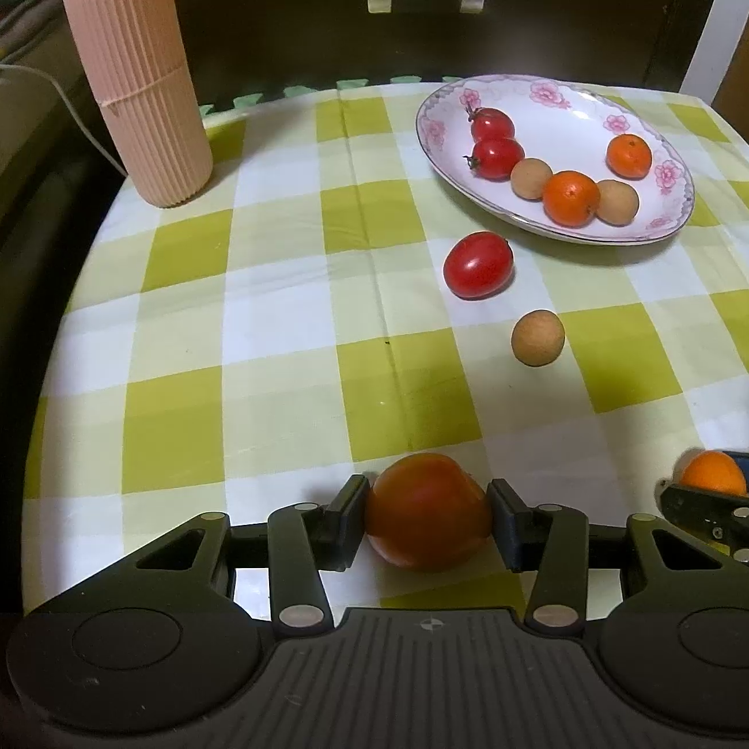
From the viewpoint of this photo, the yellow-green checked cloth is 19.3 centimeters away.
From the image, the width of the larger orange-red tomato is estimated at 3.8 centimeters.
Of the ribbed tan cylinder and the round floral-rimmed porcelain plate, the more distant from the viewpoint is the round floral-rimmed porcelain plate.
